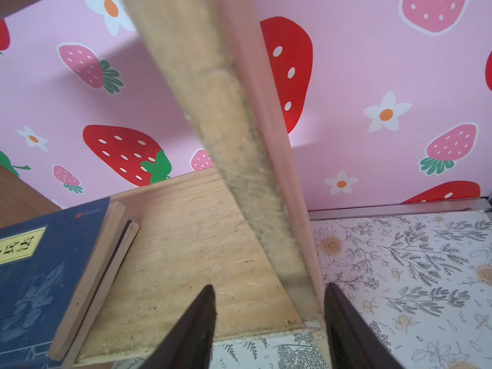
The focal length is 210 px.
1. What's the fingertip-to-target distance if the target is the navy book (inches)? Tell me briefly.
Distance from the claw tips to the navy book is estimated at 11 in.
